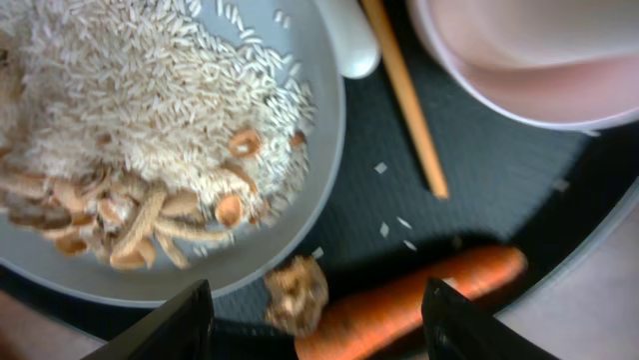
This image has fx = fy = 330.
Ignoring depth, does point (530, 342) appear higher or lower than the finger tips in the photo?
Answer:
In the photo, point (530, 342) appears lower than the finger tips.
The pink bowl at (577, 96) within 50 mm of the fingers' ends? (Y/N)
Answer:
N
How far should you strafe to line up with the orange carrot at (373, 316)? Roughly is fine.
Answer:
Roughly 29 mm right for the orange carrot at (373, 316).
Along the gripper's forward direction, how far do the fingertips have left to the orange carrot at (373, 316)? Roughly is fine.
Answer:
That'd be 50 mm.
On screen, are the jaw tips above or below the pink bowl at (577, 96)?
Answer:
In the picture, the jaw tips are below the pink bowl at (577, 96).
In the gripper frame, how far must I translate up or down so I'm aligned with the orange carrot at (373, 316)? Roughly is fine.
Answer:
It's 65 mm down.
